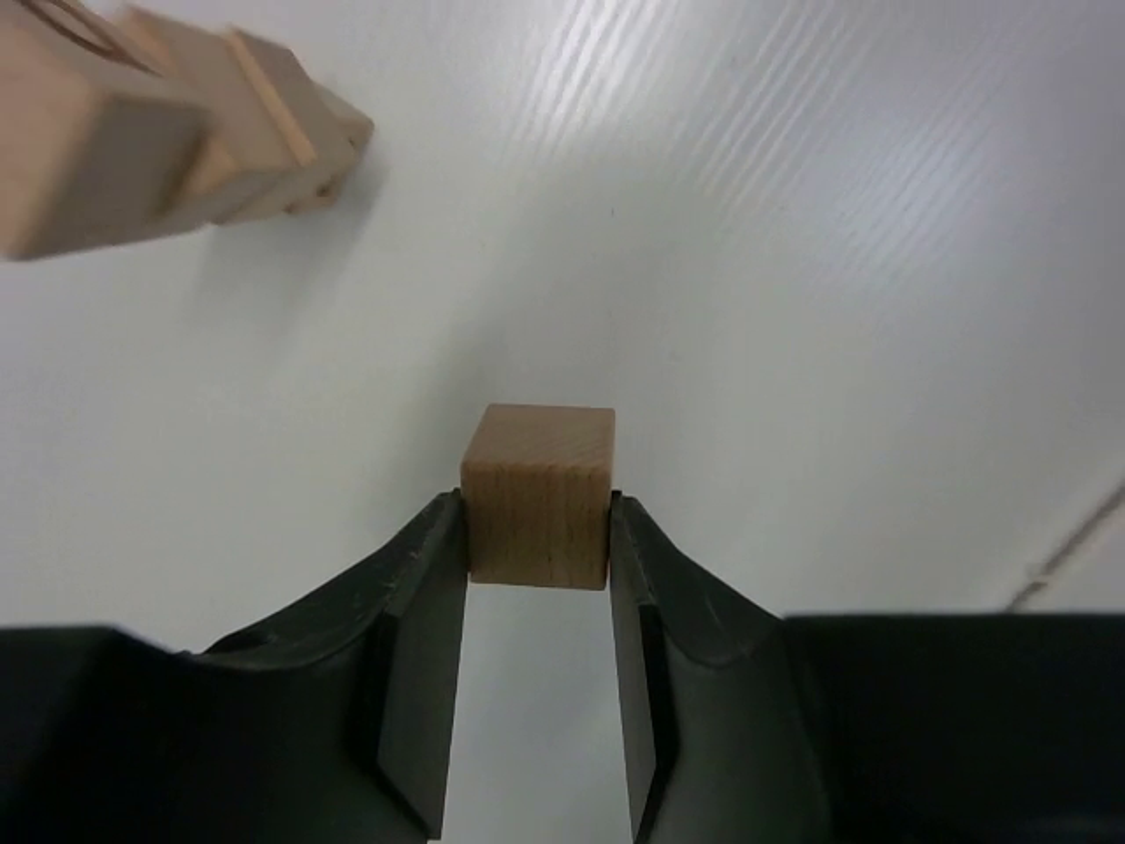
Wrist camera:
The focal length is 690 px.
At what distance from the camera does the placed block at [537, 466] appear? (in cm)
The distance between the lens and the placed block at [537, 466] is 14.0 centimetres.
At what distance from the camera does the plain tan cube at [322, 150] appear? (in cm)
The distance between the lens and the plain tan cube at [322, 150] is 15.1 centimetres.
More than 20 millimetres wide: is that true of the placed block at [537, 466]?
Yes
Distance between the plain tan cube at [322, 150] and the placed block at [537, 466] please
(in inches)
The distance separating the plain tan cube at [322, 150] and the placed block at [537, 466] is roughly 3.3 inches.
